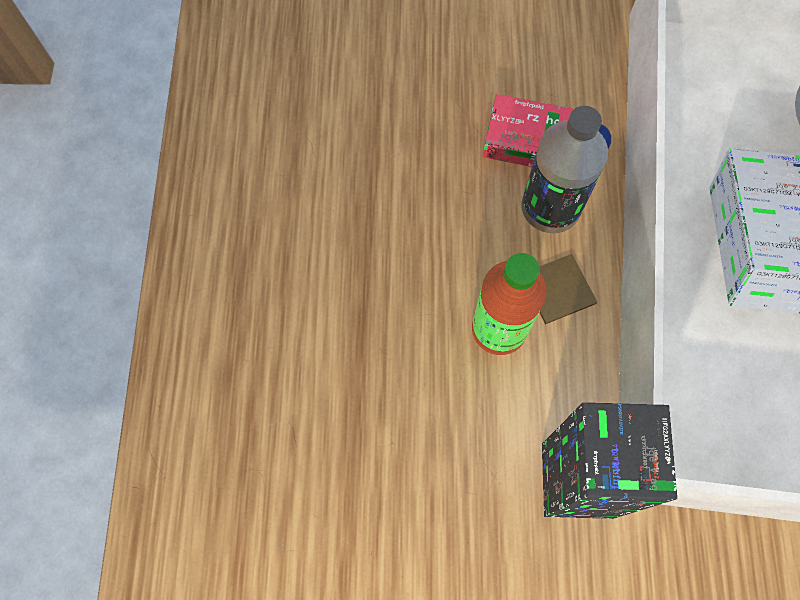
Question: Say the depth of the point at [57, 305]. Give it in centimetres.
Answer: The point at [57, 305] sits about 175.7 centimeters away.

Question: depth from camera for the tile at [564, 289]
Give it in centimetres.
Answer: Looks like 84.8 centimeters.

Question: What's the z-distance of the bottle at [565, 171] from the camera, in centimetres?
Answer: Looks like 75.7 centimeters.

Question: quick q: the box at [519, 128] under 50 centimeters from the cam?
Answer: no

